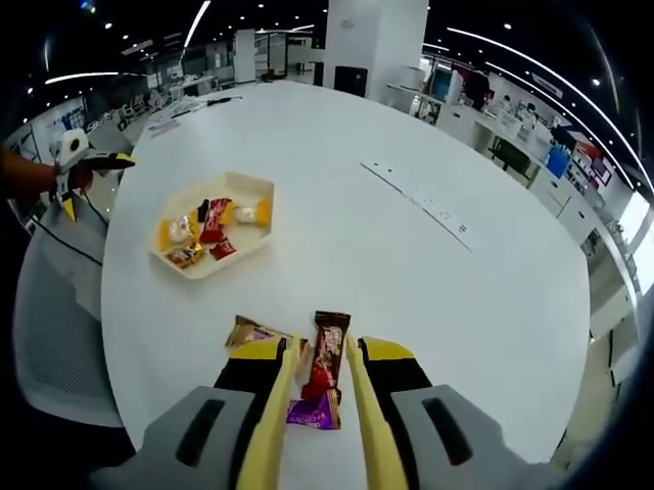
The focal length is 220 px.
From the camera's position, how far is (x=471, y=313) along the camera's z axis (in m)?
0.233

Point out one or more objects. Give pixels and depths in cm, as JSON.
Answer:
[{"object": "pale hexagonal tray", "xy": [175, 267], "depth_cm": 21.7}, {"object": "brown wrapper", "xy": [250, 332], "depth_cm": 19.7}, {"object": "large white oval desk", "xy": [409, 275], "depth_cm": 27.2}, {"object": "red-wrapped snack bar", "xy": [327, 351], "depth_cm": 19.3}, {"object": "purple wrapper", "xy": [313, 412], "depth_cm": 15.0}]

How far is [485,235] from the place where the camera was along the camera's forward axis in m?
0.336

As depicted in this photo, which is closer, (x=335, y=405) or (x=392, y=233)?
(x=335, y=405)

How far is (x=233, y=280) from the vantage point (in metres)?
0.251

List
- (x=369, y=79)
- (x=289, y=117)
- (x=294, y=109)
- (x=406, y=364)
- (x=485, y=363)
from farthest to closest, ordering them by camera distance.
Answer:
(x=369, y=79) → (x=294, y=109) → (x=289, y=117) → (x=485, y=363) → (x=406, y=364)

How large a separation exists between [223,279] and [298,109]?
0.764 meters

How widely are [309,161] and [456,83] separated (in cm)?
215.1

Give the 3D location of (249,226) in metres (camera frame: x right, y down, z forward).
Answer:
(-0.108, -0.029, 0.300)

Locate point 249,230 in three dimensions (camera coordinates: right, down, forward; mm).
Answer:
(-106, -23, 295)

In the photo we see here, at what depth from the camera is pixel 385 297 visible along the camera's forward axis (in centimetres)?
24.9

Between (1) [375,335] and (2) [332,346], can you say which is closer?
(2) [332,346]

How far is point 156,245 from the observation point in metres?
0.248

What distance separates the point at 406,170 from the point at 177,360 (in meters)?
0.544

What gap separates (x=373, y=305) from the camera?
0.242 meters

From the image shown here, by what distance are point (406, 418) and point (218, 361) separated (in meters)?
0.207

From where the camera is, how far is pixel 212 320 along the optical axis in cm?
21.4

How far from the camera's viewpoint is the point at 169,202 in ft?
0.977
